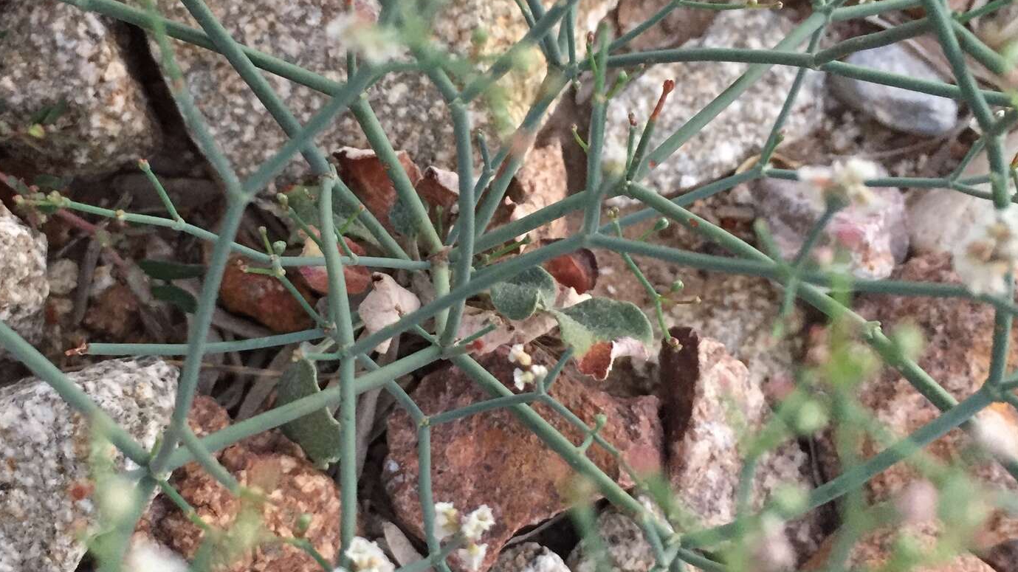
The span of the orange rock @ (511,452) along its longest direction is 49 mm.
